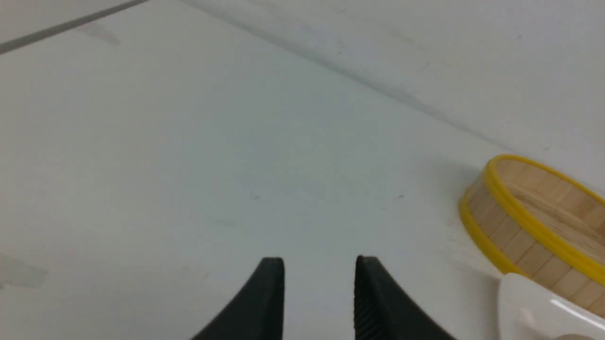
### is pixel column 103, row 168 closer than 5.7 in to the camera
no

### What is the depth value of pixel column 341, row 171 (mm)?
around 504 mm

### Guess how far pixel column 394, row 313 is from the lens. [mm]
around 85 mm

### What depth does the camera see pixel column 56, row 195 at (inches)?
around 11.8 in

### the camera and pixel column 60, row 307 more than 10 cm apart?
yes

